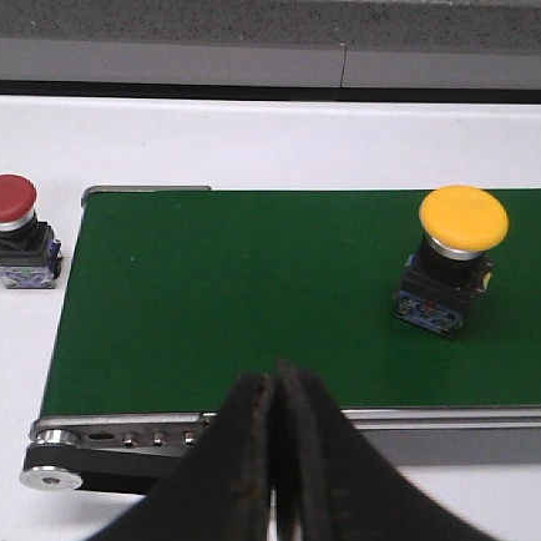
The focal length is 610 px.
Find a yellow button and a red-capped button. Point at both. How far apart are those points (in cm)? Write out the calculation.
Yellow button: at (463, 217), depth ≈ 27.5 cm
Red-capped button: at (3, 198), depth ≈ 36.6 cm
Difference across the image ≈ 24.6 cm
Depth difference = 36.6 - 27.5 = 9.1 cm
Straight-line distance = √(difference across the image² + depth difference²) = √(24.6² + 9.1²) = 26.2 cm
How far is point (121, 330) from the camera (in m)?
0.318
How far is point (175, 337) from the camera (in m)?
0.315
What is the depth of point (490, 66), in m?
0.538
